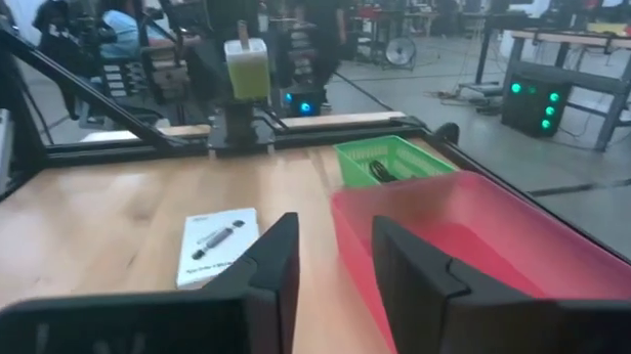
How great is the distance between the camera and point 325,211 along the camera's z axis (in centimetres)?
44.9

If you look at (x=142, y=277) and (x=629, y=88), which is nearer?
(x=142, y=277)

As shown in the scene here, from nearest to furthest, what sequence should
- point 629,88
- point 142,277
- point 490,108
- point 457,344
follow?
point 457,344, point 142,277, point 629,88, point 490,108

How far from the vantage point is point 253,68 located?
0.263 metres

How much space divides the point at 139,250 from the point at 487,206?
1.316ft

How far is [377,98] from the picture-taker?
13.028ft

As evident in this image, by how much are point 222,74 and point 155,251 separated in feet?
0.703

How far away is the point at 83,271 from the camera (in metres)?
0.350

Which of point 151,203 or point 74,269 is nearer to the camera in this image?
point 74,269

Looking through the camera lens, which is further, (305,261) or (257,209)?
(257,209)

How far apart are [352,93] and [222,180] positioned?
3.588 m

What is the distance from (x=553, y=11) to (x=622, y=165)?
1.785 metres

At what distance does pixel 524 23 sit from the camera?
3.482 meters

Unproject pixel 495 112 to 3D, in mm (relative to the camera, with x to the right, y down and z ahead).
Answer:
(1982, -717, 3665)

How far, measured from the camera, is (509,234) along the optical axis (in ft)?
1.162

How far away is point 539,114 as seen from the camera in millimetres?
2979

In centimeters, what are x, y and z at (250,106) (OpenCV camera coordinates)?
(-11.9, -12.8, 61.0)

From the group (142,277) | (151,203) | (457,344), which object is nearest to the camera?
(457,344)

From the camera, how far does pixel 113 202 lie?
18.80 inches

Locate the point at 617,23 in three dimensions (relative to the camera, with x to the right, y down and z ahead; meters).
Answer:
(2.427, -1.239, 2.678)

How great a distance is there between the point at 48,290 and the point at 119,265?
63mm

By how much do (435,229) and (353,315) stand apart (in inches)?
6.64

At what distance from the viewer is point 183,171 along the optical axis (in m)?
0.565
